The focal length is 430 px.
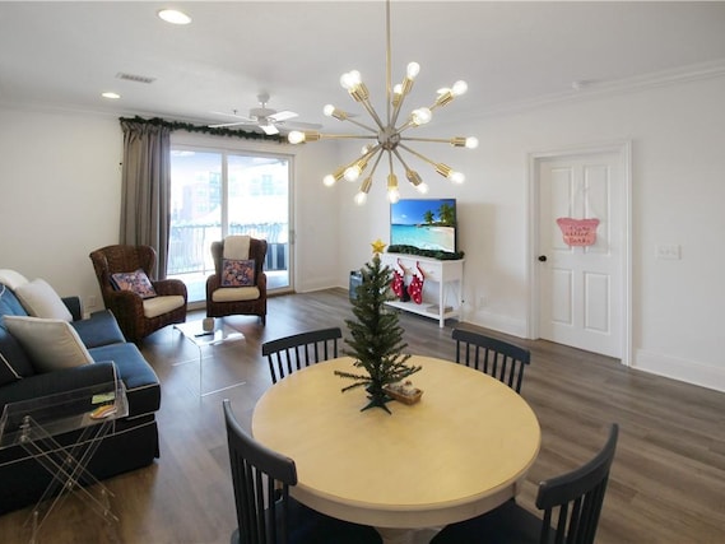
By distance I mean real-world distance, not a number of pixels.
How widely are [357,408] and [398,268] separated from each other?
434 cm

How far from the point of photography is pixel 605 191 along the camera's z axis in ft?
14.0

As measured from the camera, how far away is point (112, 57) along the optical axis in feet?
11.2

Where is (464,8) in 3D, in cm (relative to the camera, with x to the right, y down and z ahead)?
(60, -156, 256)

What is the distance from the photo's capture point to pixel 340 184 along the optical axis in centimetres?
761

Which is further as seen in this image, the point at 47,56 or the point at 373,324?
the point at 47,56

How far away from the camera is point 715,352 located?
3614 millimetres

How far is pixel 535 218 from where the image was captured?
4.80m

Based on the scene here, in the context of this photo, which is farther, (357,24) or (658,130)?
(658,130)

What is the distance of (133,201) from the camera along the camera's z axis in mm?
5395

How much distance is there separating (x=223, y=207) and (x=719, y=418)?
19.9 feet

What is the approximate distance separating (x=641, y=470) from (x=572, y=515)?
1.75 m

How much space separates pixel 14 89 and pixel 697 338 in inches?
268

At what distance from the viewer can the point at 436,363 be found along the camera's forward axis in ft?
7.21

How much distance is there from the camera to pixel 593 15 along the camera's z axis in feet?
8.77

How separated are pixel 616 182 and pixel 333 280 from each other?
15.9ft

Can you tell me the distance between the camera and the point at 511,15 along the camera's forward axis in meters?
2.66

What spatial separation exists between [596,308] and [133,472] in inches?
168

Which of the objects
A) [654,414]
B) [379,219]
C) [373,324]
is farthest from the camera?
[379,219]

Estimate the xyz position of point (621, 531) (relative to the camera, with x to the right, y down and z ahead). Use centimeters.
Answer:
(121, 121, 202)

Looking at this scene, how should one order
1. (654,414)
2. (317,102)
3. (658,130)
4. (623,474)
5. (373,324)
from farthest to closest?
1. (317,102)
2. (658,130)
3. (654,414)
4. (623,474)
5. (373,324)

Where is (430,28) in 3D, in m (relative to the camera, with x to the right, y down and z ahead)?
(0.44, -1.60, 2.83)

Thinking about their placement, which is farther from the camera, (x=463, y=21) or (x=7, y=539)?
(x=463, y=21)
